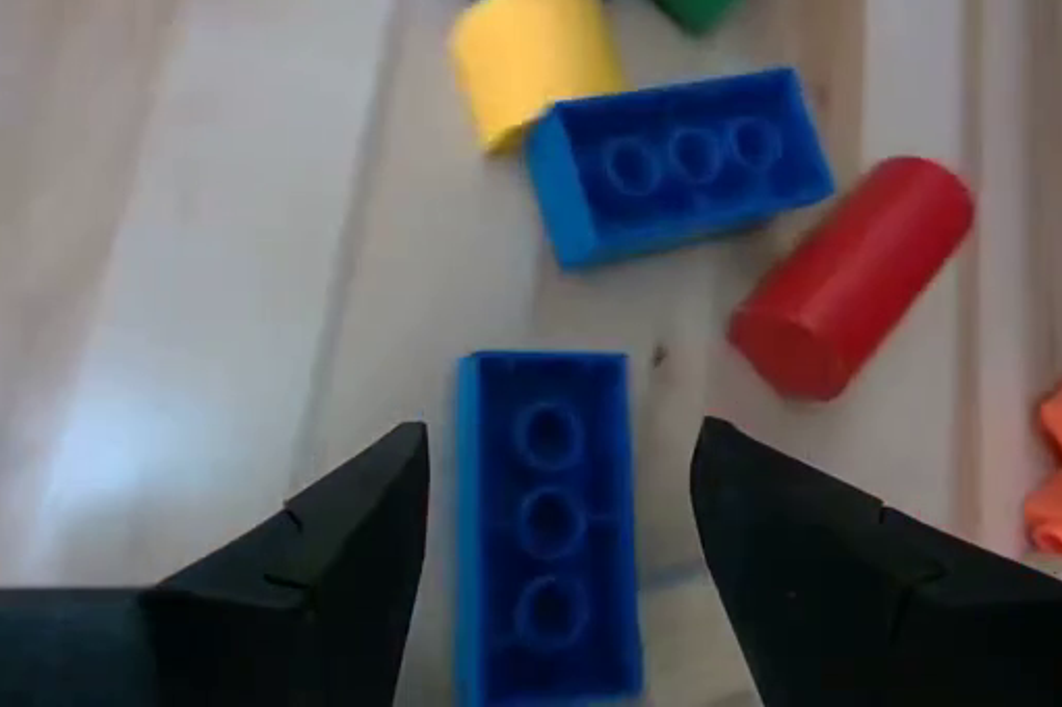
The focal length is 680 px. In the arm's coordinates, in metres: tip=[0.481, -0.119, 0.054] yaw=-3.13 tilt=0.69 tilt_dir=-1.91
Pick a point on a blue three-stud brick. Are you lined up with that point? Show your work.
Blue three-stud brick: at (543, 520)
Spot straight below the gripper: (527, 465)
Offset right in the image: about 0.004 m
Offset up in the image: about -0.010 m
Image right, in the arm's axes = (cos(yaw), sin(yaw)) = (cos(-3.13), sin(-3.13)) = (-1.000, -0.012)
Image up, in the arm's axes = (-sin(yaw), cos(yaw)) = (0.012, -1.000)
Move = offset right * image right + offset up * image up = 0.004 * (-1.000, -0.012) + (-0.010) * (0.012, -1.000) = (-0.004, 0.010) m
Goal = tip + move = (0.481, -0.119) + (-0.004, 0.010) = (0.477, -0.109) m
Distance to move = sqrt((-0.004)^2 + 0.010^2) = 0.011 m
Lined up (within 0.02 m)? 0.011 < 0.02, so yes
